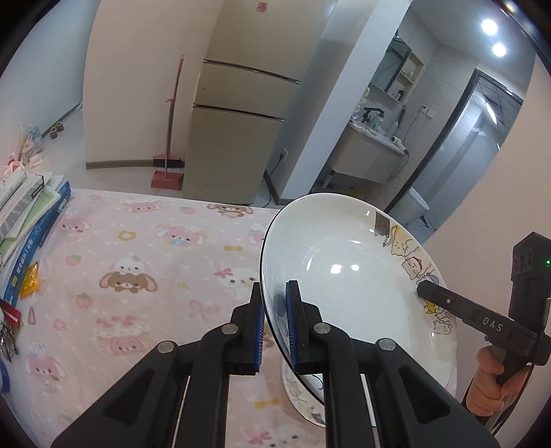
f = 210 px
Query: Depth reading at the fridge at 238,131? Give it in mm.
Result: 1052 mm.
Query: Which one is more distant from the lens: pixel 306,314 or pixel 147,110?
Result: Pixel 147,110, it's more distant.
Query: What is the distance between the camera and pixel 358,153? Give it in mm.
Result: Somewhere near 1501 mm.
